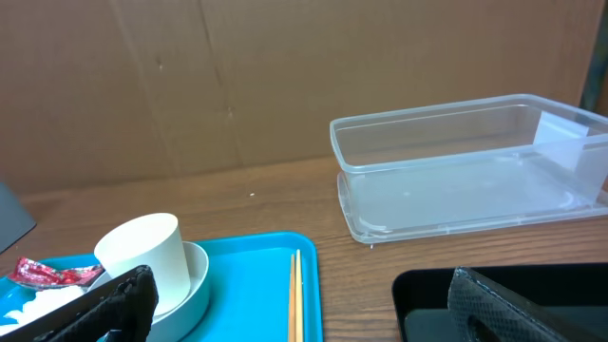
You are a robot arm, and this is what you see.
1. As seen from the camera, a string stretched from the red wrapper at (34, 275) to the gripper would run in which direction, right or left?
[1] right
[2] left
[1]
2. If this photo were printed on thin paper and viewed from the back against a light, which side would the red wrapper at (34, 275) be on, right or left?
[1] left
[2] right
[2]
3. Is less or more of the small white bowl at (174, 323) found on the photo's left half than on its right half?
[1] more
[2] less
[1]
